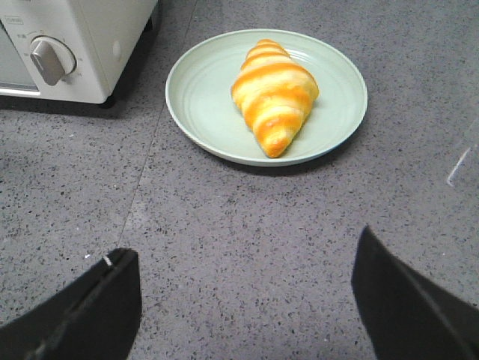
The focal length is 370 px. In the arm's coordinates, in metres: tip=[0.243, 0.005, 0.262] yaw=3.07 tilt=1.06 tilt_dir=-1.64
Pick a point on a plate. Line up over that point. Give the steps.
Plate: pixel (202, 108)
Spot straight below the gripper: below the image
Gap right in the image ≈ -0.041 m
Gap up in the image ≈ 0.242 m
Image right, in the arm's axes = (cos(yaw), sin(yaw)) = (cos(3.07), sin(3.07)) = (-0.997, 0.072)
Image up, in the arm's axes = (-sin(yaw), cos(yaw)) = (-0.072, -0.997)
Move = gap right × image right + gap up × image up = -0.041 × (-0.997, 0.072) + 0.242 × (-0.072, -0.997) = (0.023, -0.244) m
Goal = tip + move = (0.243, 0.005) + (0.023, -0.244) = (0.266, -0.239) m
Distance to move = √(0.023² + (-0.244)²) = 0.245 m
Lined up to begin with (within 0.02 m)? 0.245 ≥ 0.02, so no
